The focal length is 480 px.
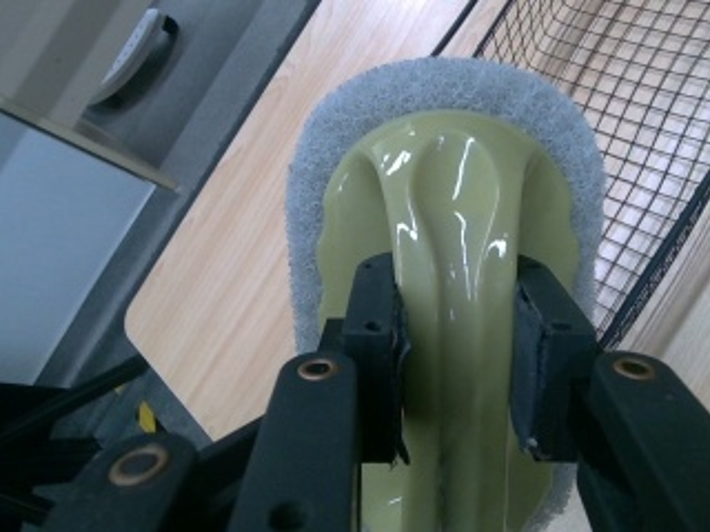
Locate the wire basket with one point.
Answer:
[662,134]

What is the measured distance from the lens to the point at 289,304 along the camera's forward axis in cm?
39.7

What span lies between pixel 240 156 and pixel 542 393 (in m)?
0.44

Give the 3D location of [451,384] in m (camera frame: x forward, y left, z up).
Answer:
(0.088, -0.018, -0.022)

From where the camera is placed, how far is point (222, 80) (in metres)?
1.59

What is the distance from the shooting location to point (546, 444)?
3.11 inches

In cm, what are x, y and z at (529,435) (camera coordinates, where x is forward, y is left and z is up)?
(8.1, -3.0, -3.0)

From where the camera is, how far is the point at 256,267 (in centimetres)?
42.7

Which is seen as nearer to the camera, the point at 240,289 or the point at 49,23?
the point at 240,289

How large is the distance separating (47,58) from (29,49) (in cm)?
3.5

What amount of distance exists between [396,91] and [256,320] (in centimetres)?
32.6

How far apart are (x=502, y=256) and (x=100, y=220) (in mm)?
1486

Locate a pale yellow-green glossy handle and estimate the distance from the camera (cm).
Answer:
[451,200], 9.1 cm

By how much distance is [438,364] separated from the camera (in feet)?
0.29

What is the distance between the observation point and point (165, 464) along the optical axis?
0.06m

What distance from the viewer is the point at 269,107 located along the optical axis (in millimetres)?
477

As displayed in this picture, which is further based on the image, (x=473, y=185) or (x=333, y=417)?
(x=473, y=185)

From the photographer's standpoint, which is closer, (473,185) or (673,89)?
(473,185)

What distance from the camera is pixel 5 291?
4.236 ft
